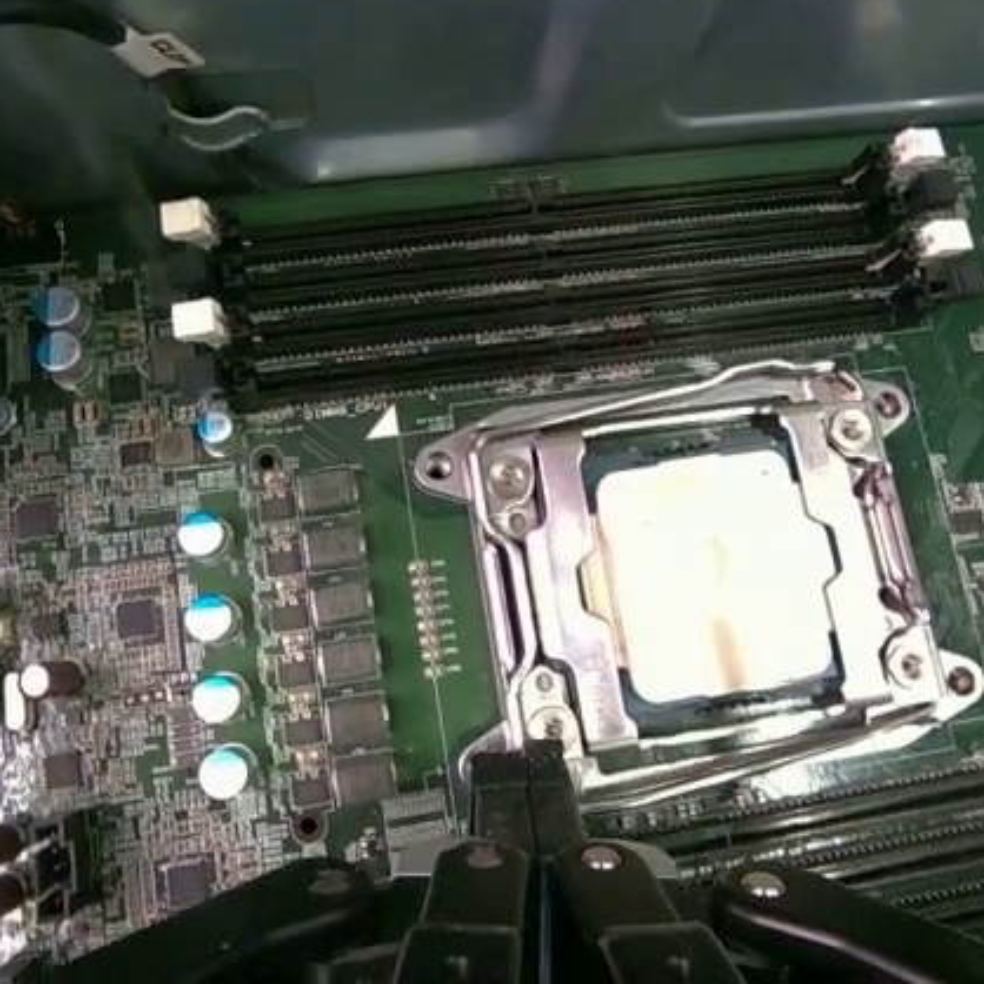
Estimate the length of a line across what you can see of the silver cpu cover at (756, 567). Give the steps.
True size ≈ 8.3 cm
Edges: (491, 622), (906, 537)
Size in the image = √((906 - 491)² + (622 - 537)²) = 424 px
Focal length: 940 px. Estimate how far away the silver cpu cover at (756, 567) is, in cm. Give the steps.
Distance from the camera = focal length · true size / size in the image = 940 · 8.3 / 424 = 18.4 cm
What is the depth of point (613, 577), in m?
0.172
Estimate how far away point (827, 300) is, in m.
0.196
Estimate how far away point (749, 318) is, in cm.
19.3
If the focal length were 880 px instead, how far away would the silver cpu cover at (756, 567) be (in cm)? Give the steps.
Distance from the camera = focal length · true size / size in the image = 880 · 8.3 / 424 = 17.2 cm
